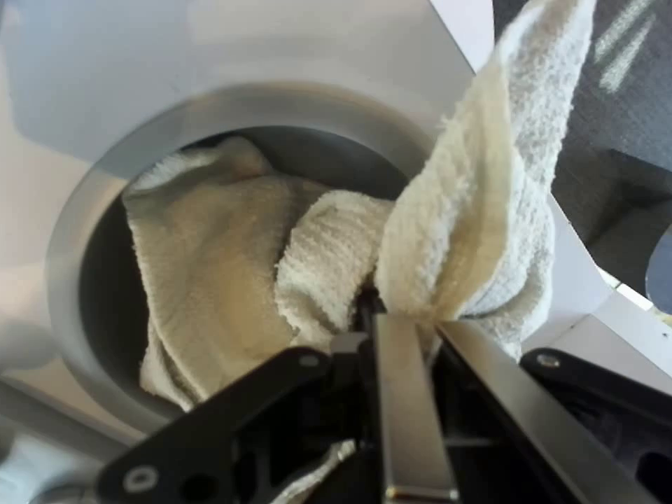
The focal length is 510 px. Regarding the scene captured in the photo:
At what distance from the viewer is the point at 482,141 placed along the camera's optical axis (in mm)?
123

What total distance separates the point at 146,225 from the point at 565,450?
0.440 feet

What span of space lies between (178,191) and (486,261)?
10.1 cm

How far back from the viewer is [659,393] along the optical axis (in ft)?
0.377

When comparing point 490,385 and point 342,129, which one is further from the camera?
point 342,129

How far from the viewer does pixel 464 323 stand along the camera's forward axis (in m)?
0.132

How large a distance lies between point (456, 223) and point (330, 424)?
2.27 inches

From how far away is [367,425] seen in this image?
0.340 feet

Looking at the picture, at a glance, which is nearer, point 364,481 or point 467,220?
point 364,481

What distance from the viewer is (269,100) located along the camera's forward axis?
162 millimetres

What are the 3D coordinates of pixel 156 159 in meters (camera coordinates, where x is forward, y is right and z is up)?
(0.160, -0.057, 0.030)

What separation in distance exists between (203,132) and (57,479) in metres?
0.147

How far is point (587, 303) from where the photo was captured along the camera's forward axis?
25.2cm

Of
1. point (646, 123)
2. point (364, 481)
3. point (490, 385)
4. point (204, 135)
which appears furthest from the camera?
point (646, 123)

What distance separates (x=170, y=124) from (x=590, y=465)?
138mm

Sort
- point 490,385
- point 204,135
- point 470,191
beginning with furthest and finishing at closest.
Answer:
point 204,135
point 470,191
point 490,385

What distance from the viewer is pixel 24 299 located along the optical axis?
171 millimetres

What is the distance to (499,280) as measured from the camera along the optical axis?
0.135 m

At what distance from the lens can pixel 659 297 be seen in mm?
1793

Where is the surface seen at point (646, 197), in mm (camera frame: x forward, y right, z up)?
(1843, 1060, 186)

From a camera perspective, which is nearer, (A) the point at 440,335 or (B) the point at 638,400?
(B) the point at 638,400

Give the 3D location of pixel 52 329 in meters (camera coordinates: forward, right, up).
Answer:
(0.179, -0.103, -0.028)

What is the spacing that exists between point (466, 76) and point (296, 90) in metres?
0.059
